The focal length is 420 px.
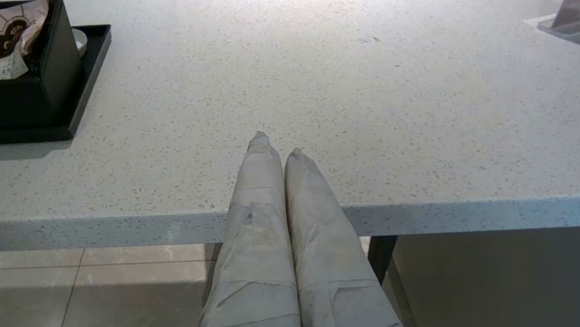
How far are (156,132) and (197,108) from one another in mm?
52

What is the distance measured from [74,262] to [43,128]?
1065mm

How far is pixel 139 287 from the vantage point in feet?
3.938

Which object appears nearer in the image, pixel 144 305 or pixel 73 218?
pixel 73 218

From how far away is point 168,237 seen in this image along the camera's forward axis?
0.312 meters

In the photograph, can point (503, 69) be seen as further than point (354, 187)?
Yes

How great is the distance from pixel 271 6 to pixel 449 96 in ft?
0.952

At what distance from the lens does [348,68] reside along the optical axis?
1.570 ft

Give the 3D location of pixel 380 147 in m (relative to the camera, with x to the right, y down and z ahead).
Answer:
(0.077, -0.013, 0.374)

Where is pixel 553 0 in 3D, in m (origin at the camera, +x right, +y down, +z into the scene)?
(0.377, -0.232, 0.653)

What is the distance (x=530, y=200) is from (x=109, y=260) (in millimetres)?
1233

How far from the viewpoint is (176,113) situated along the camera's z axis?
399 millimetres

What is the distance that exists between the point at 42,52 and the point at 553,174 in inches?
17.64

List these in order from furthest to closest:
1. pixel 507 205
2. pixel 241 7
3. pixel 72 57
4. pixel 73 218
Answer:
pixel 241 7, pixel 72 57, pixel 507 205, pixel 73 218

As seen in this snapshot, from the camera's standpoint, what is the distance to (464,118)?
416mm

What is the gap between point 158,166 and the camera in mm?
339

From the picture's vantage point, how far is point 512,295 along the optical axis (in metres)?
0.750

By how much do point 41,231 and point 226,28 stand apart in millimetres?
352

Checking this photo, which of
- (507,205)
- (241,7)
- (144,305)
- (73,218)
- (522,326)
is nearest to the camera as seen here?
(73,218)

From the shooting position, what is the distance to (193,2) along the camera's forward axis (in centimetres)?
59.9

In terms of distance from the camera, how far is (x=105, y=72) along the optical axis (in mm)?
451

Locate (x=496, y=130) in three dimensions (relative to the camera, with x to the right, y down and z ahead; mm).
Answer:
(187, -30, 404)

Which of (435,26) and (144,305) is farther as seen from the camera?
(144,305)
